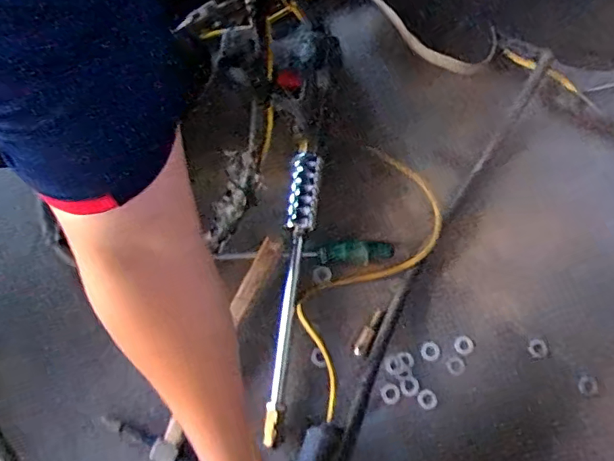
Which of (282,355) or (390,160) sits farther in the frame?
(390,160)

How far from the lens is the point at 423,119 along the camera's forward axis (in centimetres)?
74.1

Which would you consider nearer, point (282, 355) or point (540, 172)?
point (282, 355)

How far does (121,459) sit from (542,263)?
1.976ft

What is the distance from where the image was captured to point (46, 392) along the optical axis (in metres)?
0.650

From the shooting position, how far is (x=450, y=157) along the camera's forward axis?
73.3 cm

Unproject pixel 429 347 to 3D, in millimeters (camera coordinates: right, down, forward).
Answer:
(155, 149, 659)

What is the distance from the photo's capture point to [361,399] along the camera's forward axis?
599mm

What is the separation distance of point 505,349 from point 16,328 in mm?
647

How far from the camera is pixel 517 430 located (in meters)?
0.643

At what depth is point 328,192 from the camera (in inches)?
27.06

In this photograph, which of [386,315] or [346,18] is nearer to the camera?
[386,315]

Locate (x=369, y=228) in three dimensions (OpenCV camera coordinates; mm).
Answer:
(83, -2, 686)

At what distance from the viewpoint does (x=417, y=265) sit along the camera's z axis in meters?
0.685

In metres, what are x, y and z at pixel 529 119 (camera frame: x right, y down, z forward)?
(0.316, -0.158, 0.746)

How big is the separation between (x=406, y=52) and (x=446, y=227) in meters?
0.268

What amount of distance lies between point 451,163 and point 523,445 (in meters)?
0.375

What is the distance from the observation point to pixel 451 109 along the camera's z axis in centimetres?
75.0

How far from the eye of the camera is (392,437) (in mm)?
626

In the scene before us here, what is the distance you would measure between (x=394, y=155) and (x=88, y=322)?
1.740ft

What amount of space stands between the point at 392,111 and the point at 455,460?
465 millimetres
